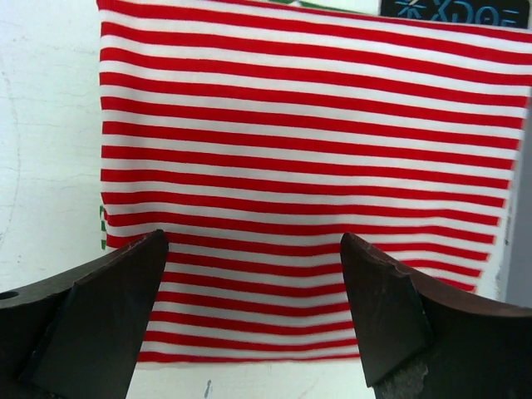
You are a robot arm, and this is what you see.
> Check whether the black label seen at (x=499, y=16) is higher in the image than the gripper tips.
Yes.
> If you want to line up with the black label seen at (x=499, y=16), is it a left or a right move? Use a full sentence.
The side of the gripper that the black label seen at (x=499, y=16) is on is the right.
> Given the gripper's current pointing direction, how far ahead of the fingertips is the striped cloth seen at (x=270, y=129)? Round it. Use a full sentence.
The approach depth from the fingertips to the striped cloth seen at (x=270, y=129) is about 7cm.
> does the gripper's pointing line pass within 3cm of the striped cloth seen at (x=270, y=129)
Yes.
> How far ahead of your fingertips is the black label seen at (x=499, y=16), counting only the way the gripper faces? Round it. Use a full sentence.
Projected onto the approach axis, the distance from the fingertips to the black label seen at (x=499, y=16) comes to 15cm.
